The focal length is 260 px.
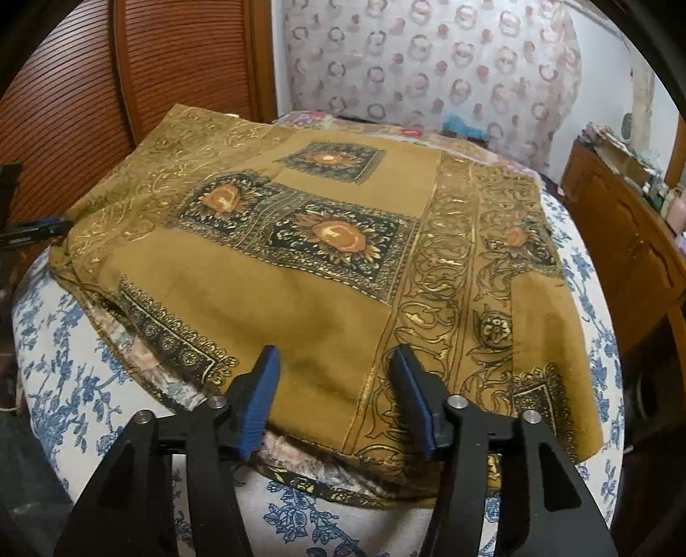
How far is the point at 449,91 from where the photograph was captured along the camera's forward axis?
4.532ft

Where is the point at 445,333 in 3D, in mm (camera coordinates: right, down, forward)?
(57, 25, 128)

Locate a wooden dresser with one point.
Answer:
[634,239]

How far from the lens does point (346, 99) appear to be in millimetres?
1723

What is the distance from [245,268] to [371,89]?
208.2cm

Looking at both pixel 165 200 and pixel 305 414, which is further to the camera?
pixel 165 200

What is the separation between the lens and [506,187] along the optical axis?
0.230 m

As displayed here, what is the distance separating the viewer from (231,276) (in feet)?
0.468

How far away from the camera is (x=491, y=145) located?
1.480 metres

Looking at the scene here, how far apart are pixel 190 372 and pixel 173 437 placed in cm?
5.5

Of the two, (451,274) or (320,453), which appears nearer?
(320,453)

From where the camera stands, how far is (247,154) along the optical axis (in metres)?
0.291

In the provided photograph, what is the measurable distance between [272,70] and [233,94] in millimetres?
1095

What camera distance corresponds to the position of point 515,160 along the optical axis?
144.6 cm

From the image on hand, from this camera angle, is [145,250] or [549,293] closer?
[549,293]

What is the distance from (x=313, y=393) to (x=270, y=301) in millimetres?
53

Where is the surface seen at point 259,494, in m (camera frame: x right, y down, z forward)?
(-0.033, 0.089, 0.082)

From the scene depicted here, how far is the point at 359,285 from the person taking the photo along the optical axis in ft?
0.486
